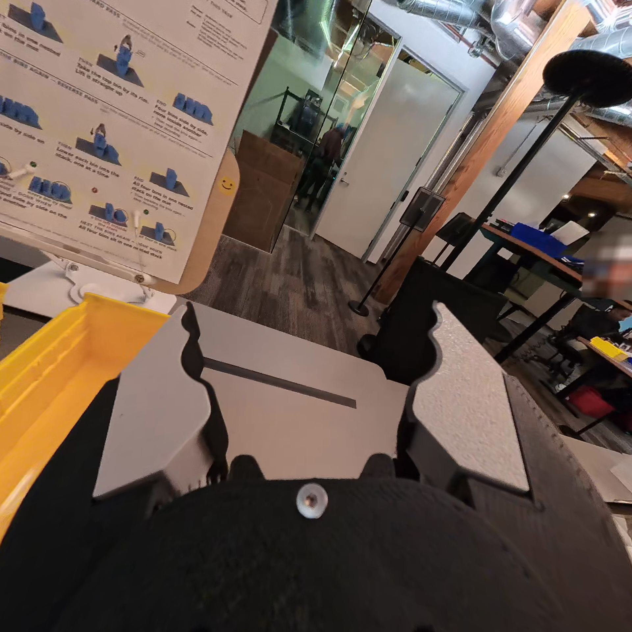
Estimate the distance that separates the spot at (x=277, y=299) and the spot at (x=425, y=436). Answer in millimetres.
2171 millimetres.
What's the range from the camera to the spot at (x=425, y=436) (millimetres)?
66 millimetres.
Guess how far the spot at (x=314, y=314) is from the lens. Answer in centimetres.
227.9 centimetres.
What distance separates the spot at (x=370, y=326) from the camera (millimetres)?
2578 millimetres.
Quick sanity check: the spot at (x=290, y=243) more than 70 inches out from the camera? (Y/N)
Y.
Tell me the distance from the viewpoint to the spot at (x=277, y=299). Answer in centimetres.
220.4 centimetres.
